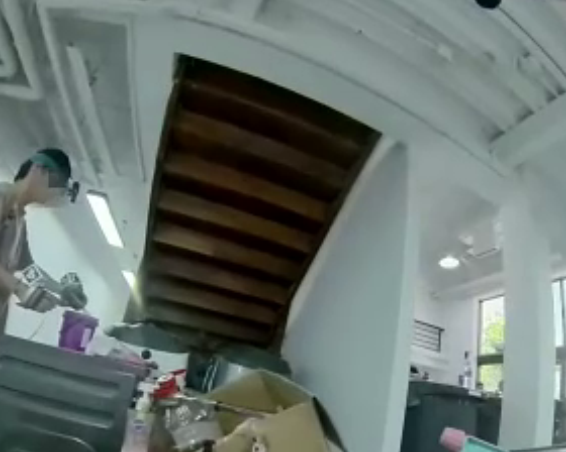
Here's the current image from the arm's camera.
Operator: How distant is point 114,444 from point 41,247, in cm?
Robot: Approximately 261.9 centimeters.
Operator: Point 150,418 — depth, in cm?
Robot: Depth: 61.4 centimeters.
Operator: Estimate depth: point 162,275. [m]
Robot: Roughly 2.488 meters.
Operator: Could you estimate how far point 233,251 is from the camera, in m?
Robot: 2.339 meters.
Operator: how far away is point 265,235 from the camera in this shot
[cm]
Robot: About 223.4 centimeters.
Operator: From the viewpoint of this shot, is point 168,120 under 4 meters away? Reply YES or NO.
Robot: YES.
